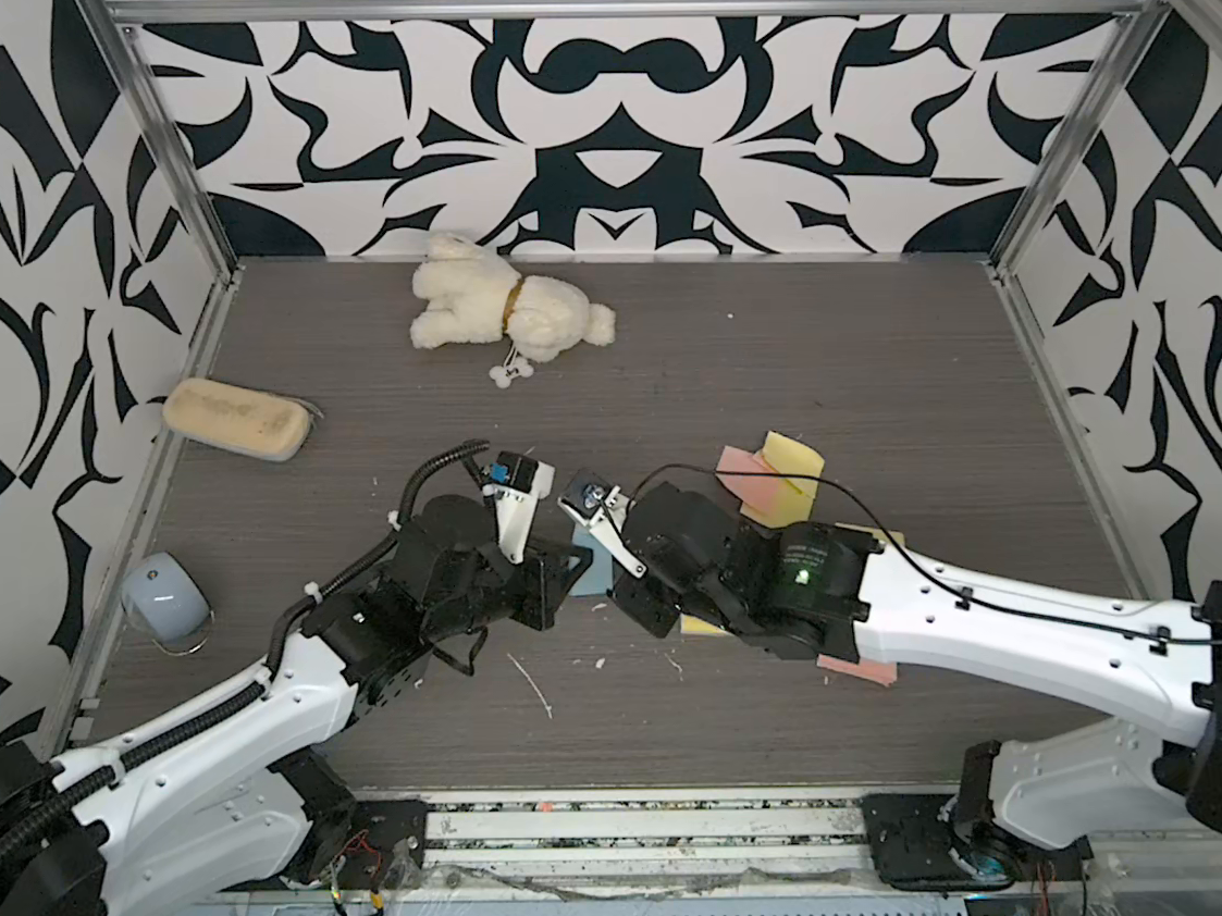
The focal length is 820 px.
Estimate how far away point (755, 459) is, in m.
0.983
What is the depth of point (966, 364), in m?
1.123
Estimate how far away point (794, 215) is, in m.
1.219
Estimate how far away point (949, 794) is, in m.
0.767
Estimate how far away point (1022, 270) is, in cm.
124.6
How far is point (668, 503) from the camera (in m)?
0.569
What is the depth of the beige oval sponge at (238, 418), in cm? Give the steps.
Physical size ≈ 19.0 cm
Edge pixels: (165, 397), (311, 438)
Size in pixels = sqrt((311 - 165)^2 + (438 - 397)^2) = 152 px
Depth = focal length * physical size / size in pixels = 820 * 19.0 / 152 = 102.5 cm
